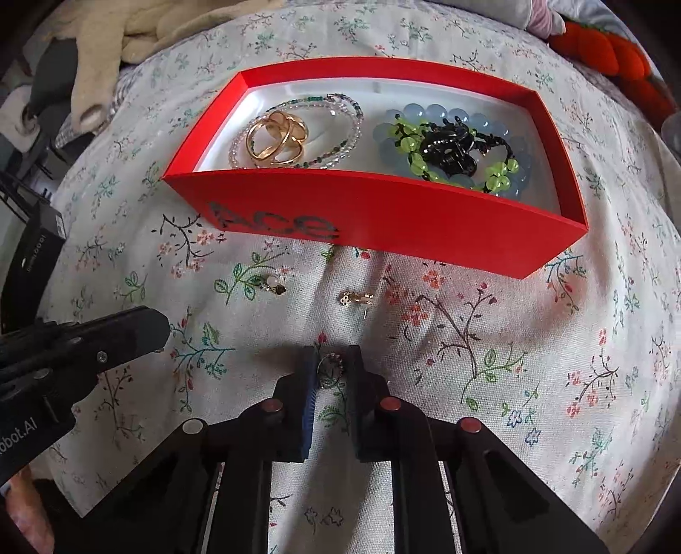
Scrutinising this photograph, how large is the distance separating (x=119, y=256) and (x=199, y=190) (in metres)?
0.107

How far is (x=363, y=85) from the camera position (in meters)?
0.114

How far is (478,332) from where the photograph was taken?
0.339 ft

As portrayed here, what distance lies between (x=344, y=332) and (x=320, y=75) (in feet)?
0.479

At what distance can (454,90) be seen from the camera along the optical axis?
3.92 inches

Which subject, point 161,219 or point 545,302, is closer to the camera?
point 545,302

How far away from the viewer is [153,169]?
0.572 ft

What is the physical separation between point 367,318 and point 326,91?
0.421ft

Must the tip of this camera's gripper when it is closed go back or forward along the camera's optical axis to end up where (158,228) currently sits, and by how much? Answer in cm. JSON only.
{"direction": "forward", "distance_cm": 1.9}

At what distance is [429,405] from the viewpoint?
0.096 m

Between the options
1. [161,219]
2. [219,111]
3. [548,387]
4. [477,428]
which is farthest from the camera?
[161,219]

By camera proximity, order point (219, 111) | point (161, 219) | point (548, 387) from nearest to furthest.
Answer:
point (548, 387) < point (219, 111) < point (161, 219)

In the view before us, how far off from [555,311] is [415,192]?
10.2 centimetres

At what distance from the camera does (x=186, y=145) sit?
0.336 ft

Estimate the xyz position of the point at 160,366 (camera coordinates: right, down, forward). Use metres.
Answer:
(-0.100, 0.046, 0.123)

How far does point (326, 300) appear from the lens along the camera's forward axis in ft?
0.417

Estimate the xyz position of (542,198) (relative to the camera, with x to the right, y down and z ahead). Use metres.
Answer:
(0.086, -0.037, 0.077)

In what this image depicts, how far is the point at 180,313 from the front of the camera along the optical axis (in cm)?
13.2

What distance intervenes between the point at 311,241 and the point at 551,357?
140mm

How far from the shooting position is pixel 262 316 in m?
0.127

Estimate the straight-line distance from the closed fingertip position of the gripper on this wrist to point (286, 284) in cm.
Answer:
4.6

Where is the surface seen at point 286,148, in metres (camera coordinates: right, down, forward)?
(-0.023, -0.068, 0.115)

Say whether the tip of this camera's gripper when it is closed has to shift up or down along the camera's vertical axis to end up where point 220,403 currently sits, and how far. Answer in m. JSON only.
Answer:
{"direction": "down", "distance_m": 0.021}

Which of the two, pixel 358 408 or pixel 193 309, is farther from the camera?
pixel 193 309

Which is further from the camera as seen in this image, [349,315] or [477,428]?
[349,315]

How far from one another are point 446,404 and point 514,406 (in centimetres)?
3.6

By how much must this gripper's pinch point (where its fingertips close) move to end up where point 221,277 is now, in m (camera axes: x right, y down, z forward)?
(-0.062, -0.042, 0.006)
